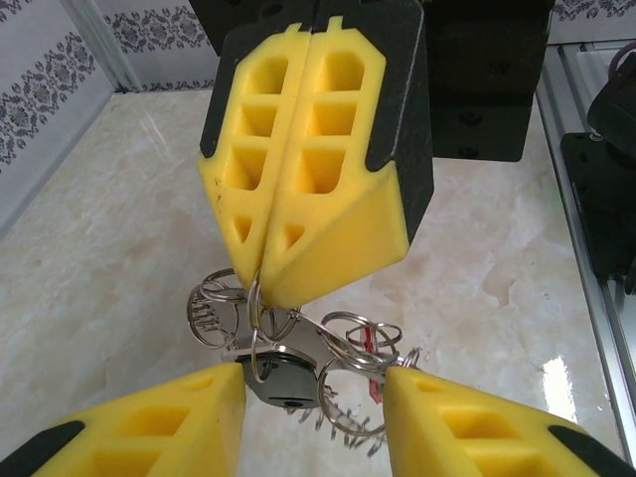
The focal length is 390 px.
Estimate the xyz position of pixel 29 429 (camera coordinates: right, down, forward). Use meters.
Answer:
(-0.267, 0.178, 0.365)

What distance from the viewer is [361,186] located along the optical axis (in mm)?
80

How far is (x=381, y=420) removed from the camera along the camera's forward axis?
12.63 inches

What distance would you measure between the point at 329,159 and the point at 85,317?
1.448 feet

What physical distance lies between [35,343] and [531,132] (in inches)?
24.93

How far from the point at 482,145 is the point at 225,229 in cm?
9.0

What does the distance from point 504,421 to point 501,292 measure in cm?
33.6

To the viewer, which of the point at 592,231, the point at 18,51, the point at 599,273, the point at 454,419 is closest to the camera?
the point at 454,419

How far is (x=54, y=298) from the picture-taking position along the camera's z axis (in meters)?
0.46

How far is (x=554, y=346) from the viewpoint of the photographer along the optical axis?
13.06 inches

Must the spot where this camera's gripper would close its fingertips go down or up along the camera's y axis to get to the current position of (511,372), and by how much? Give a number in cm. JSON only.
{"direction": "down", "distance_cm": 7.5}

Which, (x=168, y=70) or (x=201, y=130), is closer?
(x=201, y=130)

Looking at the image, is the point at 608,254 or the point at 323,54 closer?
the point at 323,54

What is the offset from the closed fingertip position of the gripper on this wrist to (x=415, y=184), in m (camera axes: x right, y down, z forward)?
(0.026, -0.049, 0.006)

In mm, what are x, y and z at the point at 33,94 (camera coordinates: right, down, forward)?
(-440, -232, 611)

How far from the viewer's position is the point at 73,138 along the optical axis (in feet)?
2.18

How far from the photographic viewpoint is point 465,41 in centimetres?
10.8

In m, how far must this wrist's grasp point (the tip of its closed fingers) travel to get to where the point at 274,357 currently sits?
0.01

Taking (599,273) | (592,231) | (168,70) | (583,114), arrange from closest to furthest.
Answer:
(599,273), (592,231), (583,114), (168,70)

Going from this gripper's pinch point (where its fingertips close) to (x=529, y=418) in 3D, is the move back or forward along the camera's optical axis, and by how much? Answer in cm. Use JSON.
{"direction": "back", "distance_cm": 2.7}

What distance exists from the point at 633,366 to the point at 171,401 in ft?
1.25

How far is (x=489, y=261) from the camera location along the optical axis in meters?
0.39

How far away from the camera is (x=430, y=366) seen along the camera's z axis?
0.34 meters

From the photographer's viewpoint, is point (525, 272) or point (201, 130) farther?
point (201, 130)

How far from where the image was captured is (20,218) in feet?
1.83

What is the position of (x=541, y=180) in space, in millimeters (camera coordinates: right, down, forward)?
(261, -70, 440)

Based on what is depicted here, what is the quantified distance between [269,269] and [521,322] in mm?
337
